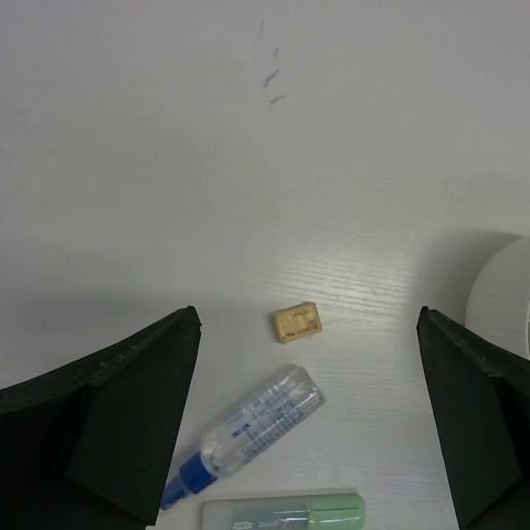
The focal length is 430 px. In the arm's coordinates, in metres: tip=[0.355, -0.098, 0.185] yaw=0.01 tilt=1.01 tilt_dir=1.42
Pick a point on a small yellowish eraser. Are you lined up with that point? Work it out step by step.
Small yellowish eraser: pixel (296, 322)
Where the gripper would land if lowered straight down: (257, 318)
Error right in the picture: about 0.027 m
Error up in the picture: about -0.003 m
Picture right, in the arm's axes = (cos(yaw), sin(yaw)) = (cos(0.01), sin(0.01)) = (1.000, 0.010)
Picture up, in the arm's axes = (-sin(yaw), cos(yaw)) = (-0.010, 1.000)
Move = error right * picture right + error up * picture up = 0.027 * (1.000, 0.010) + (-0.003) * (-0.010, 1.000) = (0.027, -0.003) m
Target = tip + move = (0.355, -0.098) + (0.027, -0.003) = (0.382, -0.101) m
Distance to move = sqrt(0.027^2 + (-0.003)^2) = 0.027 m
Lined up (within 0.02 m)? 0.027 >= 0.02, so no
